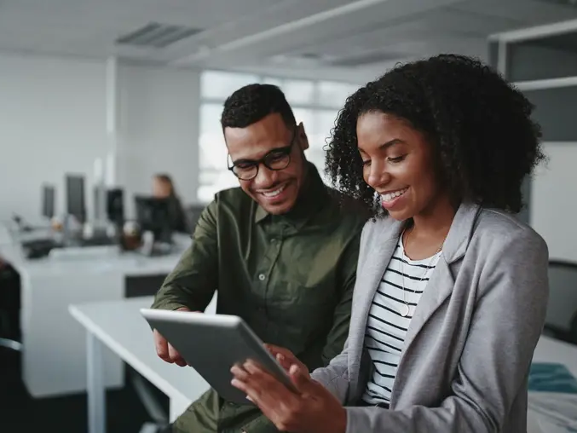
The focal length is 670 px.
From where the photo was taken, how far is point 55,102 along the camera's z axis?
8.26 metres

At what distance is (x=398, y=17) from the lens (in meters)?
5.42

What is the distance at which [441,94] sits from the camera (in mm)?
1160

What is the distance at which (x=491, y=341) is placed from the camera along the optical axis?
1.11m

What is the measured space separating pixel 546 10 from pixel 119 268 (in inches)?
153

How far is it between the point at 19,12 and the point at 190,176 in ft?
12.6

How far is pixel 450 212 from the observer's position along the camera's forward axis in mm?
1278

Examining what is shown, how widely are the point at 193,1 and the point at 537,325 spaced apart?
456cm

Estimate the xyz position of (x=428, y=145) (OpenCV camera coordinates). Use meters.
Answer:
(0.25, -0.13, 1.18)

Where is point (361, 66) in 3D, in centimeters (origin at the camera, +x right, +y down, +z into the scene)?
(94, -194, 860)

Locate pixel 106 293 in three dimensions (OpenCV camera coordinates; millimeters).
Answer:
(-1213, 513, 4414)

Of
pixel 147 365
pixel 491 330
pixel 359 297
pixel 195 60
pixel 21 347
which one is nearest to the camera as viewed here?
pixel 491 330

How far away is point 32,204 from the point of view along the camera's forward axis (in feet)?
26.9

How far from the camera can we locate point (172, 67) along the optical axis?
893 centimetres

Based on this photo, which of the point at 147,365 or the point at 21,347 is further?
the point at 21,347

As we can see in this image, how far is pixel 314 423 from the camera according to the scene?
106cm

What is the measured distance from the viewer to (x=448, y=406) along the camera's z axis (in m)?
1.13

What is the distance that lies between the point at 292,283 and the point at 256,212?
23 centimetres

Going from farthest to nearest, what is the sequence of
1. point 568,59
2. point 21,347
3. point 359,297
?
1. point 568,59
2. point 21,347
3. point 359,297

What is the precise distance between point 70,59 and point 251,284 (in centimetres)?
742

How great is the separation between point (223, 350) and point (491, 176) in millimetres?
560

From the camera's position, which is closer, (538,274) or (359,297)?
(538,274)

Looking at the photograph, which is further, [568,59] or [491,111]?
[568,59]
